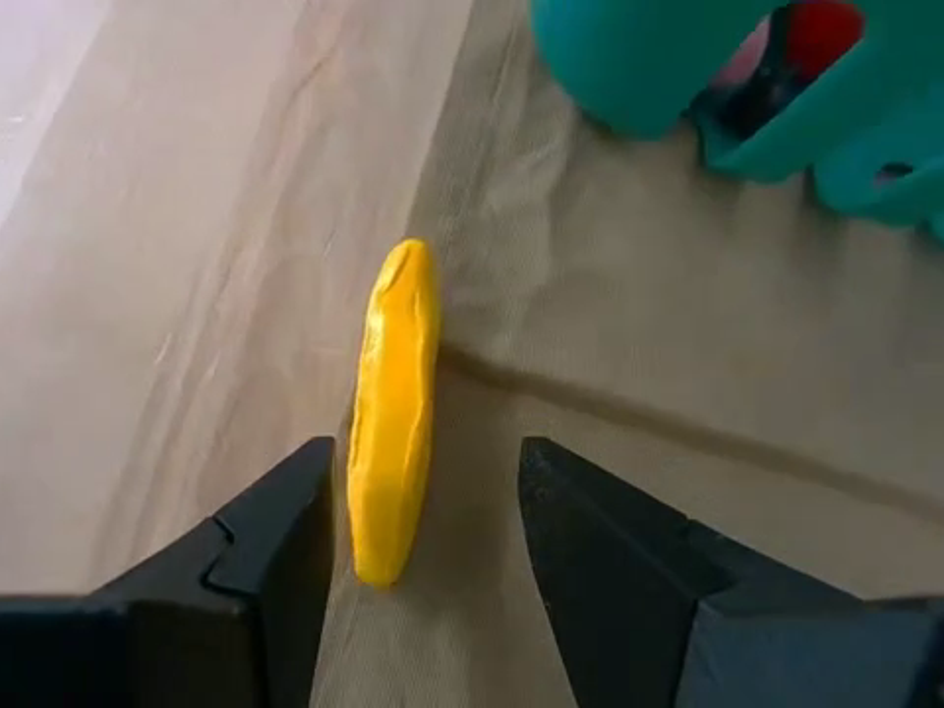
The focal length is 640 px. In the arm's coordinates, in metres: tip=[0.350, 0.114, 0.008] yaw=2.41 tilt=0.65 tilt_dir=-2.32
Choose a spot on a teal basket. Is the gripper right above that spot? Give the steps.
Teal basket: at (899, 117)
Spot straight below the gripper: (436, 476)
Gap right in the picture: about 0.079 m
Gap up in the picture: about 0.057 m
Picture right, in the arm's axes = (cos(yaw), sin(yaw)) = (cos(2.41), sin(2.41)) = (-0.744, 0.668)
Picture up, in the arm's axes = (-sin(yaw), cos(yaw)) = (-0.668, -0.744)
Move = gap right * picture right + gap up * picture up = 0.079 * (-0.744, 0.668) + 0.057 * (-0.668, -0.744) = (-0.097, 0.010) m
Goal = tip + move = (0.350, 0.114) + (-0.097, 0.010) = (0.253, 0.124) m
Length of the move = sqrt((-0.097)^2 + 0.010^2) = 0.098 m
Lined up (within 0.02 m)? 0.098 >= 0.02, so no
